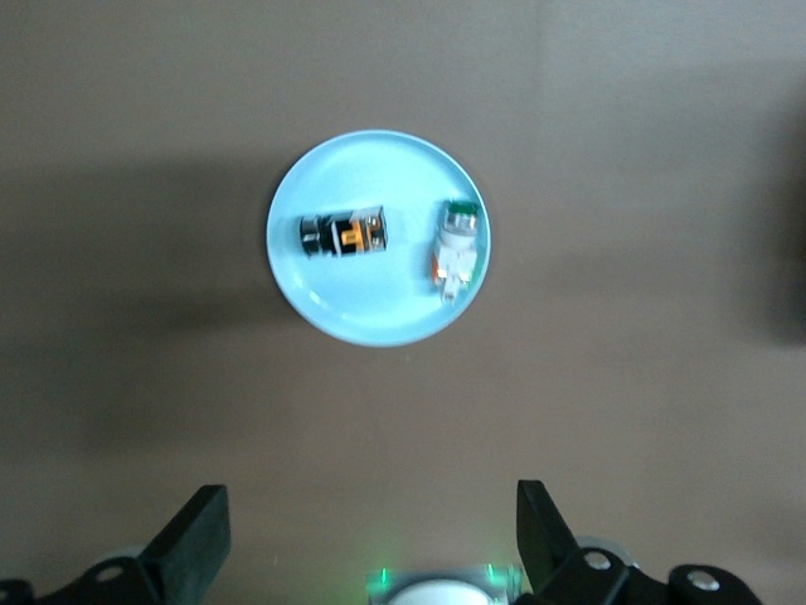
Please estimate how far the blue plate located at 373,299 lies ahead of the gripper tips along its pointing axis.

28.0 cm.

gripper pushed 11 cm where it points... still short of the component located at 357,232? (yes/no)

Yes.

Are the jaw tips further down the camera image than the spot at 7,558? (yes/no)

No.

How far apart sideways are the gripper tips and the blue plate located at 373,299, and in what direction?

2.1 cm left.

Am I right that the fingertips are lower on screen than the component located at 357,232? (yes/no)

Yes.

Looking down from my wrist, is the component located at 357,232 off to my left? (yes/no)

Yes.

